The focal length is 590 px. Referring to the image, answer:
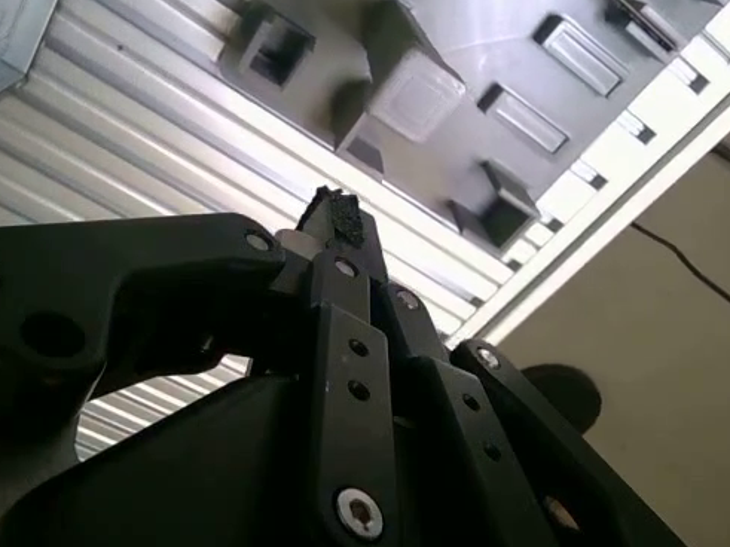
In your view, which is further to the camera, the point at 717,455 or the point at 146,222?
the point at 717,455

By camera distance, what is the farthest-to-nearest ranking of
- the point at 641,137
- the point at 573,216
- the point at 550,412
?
the point at 573,216 > the point at 641,137 > the point at 550,412

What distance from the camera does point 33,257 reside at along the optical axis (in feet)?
0.244

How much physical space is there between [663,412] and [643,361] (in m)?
0.232

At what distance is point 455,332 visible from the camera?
1.518 feet

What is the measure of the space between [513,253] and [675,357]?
1.420 metres

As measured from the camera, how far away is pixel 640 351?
1606 millimetres

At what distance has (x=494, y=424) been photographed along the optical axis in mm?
92

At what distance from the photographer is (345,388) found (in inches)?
3.19

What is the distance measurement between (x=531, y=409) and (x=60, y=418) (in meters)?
0.076

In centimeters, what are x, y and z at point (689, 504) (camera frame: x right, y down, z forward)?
(105.3, 75.3, 202.1)

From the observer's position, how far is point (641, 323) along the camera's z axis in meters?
1.547

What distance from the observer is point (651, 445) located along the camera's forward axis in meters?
1.832

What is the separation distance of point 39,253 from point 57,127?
0.325 meters

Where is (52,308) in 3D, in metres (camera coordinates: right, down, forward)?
(-0.038, 0.004, 0.069)

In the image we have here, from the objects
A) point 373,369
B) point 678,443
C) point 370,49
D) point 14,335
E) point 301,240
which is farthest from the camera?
point 678,443

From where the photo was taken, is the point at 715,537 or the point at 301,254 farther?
the point at 715,537

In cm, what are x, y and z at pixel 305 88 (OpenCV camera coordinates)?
(-3.5, -11.0, 34.2)

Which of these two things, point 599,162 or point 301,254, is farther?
point 599,162

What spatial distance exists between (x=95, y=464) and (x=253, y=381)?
1.07 inches

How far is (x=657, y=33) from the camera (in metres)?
0.311

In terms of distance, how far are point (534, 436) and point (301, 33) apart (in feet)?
0.890

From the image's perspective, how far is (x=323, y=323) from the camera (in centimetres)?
9.3
